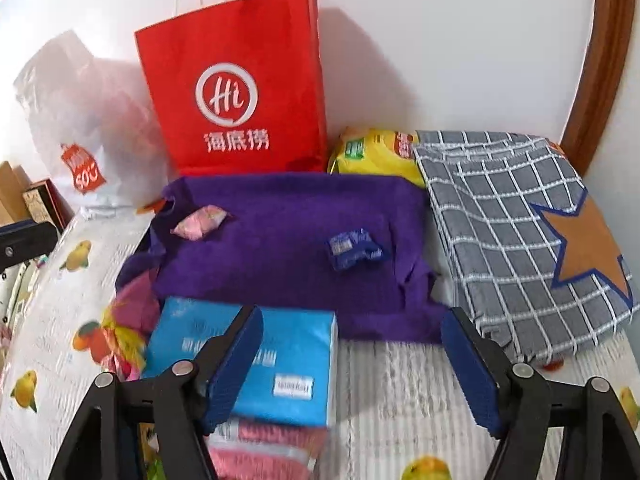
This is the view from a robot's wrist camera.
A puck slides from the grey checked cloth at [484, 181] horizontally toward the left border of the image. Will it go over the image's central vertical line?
yes
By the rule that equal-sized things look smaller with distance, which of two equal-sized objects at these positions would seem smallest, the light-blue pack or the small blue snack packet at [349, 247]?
the small blue snack packet
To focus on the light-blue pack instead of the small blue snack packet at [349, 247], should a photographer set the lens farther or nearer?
nearer
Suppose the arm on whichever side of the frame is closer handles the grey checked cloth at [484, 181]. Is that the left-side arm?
no
